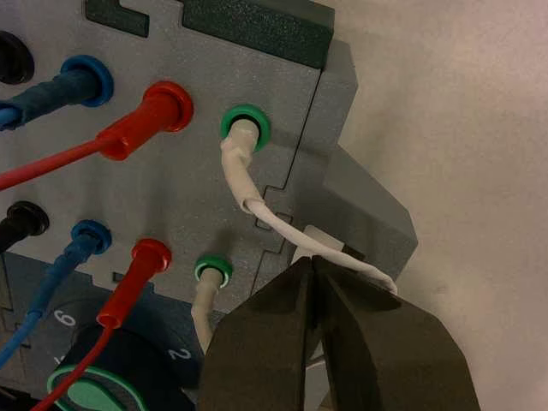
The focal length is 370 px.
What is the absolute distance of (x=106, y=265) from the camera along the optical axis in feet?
0.460

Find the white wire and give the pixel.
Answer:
(273,218)

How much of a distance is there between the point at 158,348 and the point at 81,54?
122mm

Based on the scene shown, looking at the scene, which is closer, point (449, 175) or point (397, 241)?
point (397, 241)

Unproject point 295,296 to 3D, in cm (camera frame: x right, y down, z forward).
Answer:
(0.6, 2.5, 9.8)

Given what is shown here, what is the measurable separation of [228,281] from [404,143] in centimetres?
9.4

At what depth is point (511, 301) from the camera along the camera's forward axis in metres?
0.191

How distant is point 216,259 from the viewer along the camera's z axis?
128mm

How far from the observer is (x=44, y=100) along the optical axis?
8.4 cm

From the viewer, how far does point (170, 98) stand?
0.097m

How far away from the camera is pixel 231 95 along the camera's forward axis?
0.098 m

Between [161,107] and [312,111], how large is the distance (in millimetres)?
38

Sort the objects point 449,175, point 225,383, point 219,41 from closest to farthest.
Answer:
point 225,383, point 219,41, point 449,175

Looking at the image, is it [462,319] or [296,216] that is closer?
[296,216]

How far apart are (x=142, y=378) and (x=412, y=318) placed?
120 millimetres

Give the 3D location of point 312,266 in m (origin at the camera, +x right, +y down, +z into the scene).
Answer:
(0.013, 0.021, 0.123)

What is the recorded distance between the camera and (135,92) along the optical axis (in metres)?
0.102

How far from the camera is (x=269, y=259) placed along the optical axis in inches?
4.94
